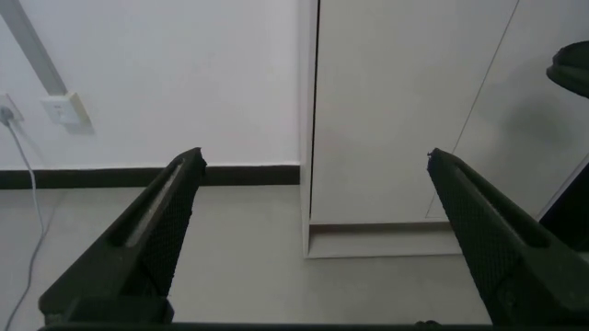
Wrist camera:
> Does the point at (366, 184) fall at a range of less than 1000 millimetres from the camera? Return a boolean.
True
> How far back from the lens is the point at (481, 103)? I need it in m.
About 0.44 metres
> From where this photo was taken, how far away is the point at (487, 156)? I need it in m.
About 0.50 metres
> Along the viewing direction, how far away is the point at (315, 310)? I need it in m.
About 0.60 metres
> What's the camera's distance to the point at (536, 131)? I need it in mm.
About 475 millimetres
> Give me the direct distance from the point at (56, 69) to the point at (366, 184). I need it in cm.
About 69 centimetres
